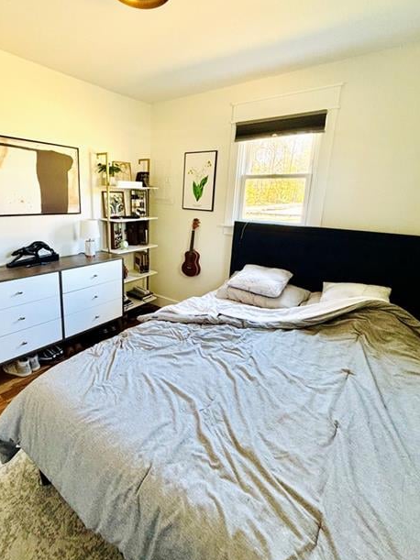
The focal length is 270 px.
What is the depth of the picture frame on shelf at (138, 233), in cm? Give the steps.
Opposite edges: (137, 220), (137, 245)
True size across the view ≈ 29.9 cm
Size in the image = 245 − 220 = 25 px
Depth = focal length × true size / size in the image = 270 × 29.9 / 25 = 322.9 cm
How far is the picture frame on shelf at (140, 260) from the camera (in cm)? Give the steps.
Opposite edges: (141, 251), (141, 273)
True size across the view ≈ 27.9 cm
Size in the image = 273 − 251 = 22 px
Depth = focal length × true size / size in the image = 270 × 27.9 / 22 = 342.4 cm
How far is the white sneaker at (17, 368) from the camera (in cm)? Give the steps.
Opposite edges: (2, 368), (31, 368)
True size across the view ≈ 23.3 cm
Size in the image = 31 − 2 = 29 px
Depth = focal length × true size / size in the image = 270 × 23.3 / 29 = 216.9 cm
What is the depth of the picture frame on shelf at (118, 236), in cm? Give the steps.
Opposite edges: (116, 222), (116, 250)
True size across the view ≈ 30.5 cm
Size in the image = 250 − 222 = 28 px
Depth = focal length × true size / size in the image = 270 × 30.5 / 28 = 294.1 cm
